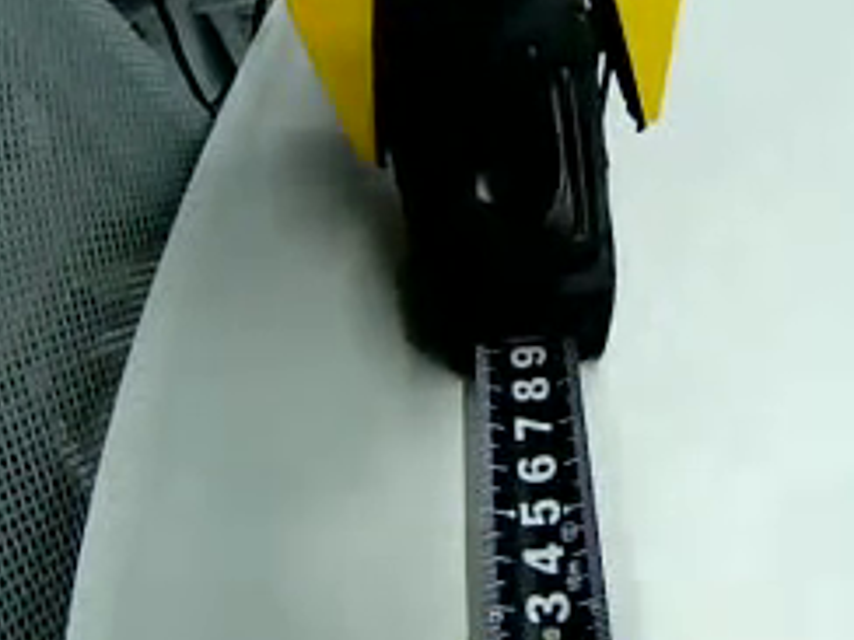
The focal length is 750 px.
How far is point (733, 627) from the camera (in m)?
0.13
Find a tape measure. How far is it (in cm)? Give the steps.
Location: (540, 571)
Edge pixels: (474, 564), (600, 554)
Size in pixels = sqrt((600 - 474)^2 + (564 - 554)^2) = 126 px
Real size: about 2.4 cm
Depth = focal length * real size / size in pixels = 750 * 2.4 / 126 = 14.3 cm
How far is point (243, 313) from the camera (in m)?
0.20
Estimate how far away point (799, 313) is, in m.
0.18
